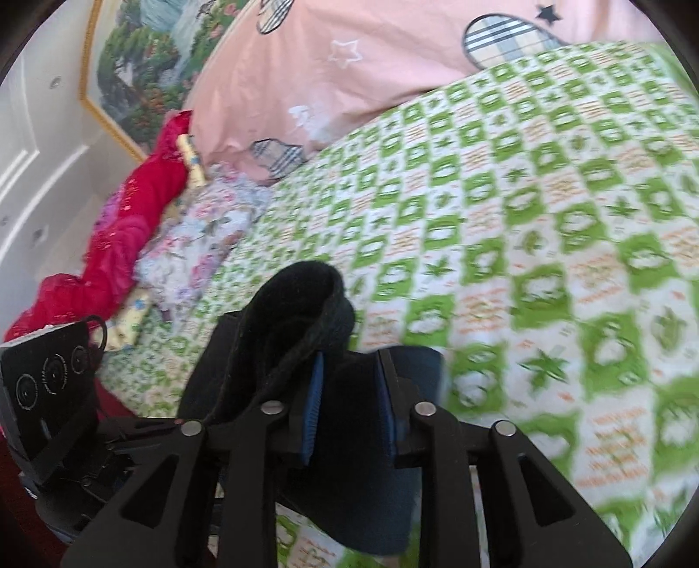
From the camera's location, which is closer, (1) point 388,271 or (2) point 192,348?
(1) point 388,271

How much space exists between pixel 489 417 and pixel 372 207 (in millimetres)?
280

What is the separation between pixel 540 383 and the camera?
0.10 m

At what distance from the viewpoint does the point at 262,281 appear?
1.403 ft

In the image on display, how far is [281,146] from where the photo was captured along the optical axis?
54.6 centimetres

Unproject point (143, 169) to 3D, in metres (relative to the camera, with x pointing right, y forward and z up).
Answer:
(-0.602, 0.575, 0.350)

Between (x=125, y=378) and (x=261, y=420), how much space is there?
82.3 centimetres

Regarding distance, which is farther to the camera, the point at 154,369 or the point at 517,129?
the point at 154,369

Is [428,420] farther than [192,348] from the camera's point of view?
No

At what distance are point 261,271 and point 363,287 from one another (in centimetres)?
25.5

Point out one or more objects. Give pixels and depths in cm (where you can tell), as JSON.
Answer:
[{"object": "framed landscape painting", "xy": [143, 64]}, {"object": "pants", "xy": [371, 493]}, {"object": "red blanket", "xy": [131, 231], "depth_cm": 53.1}, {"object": "pink quilt", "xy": [349, 75], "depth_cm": 36.5}, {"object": "floral pillow", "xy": [201, 245], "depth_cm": 61.7}]

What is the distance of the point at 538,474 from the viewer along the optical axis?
0.04m

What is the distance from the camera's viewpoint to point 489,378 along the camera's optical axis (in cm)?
12.9

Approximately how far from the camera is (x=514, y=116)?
0.22 metres

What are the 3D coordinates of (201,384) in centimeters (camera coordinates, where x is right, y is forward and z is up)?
(-13.1, 20.6, -8.7)

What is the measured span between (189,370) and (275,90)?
0.57 metres

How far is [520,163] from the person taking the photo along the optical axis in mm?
204

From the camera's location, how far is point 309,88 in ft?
1.33
